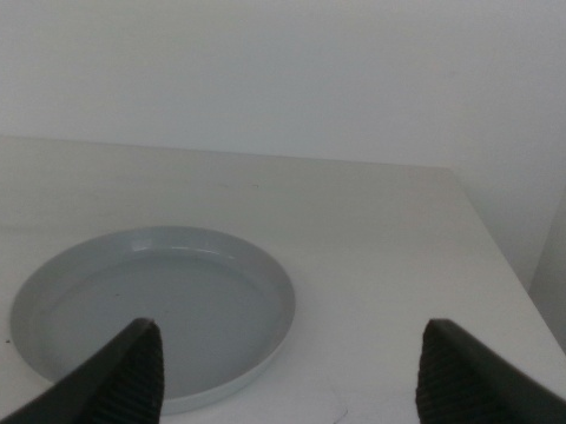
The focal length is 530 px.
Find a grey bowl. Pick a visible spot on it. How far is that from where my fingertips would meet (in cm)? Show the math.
Where the fingertips would meet: at (296, 352), depth ~ 11.9 cm
Grey bowl: at (181, 276), depth ~ 42.2 cm
Forward = object depth - fingertip depth = 42.2 - 11.9 = 30.3 cm
Right of the fingertips ~ -7.5 cm
Down from the fingertips ~ 2.0 cm
Total distance = sqrt(forward**2 + right**2 + down**2) = sqrt(30.3**2 + (-7.5)**2 + 2.0**2) = 31.3 cm
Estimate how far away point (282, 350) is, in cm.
36.5
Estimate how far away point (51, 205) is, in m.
0.507
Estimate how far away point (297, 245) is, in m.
0.482
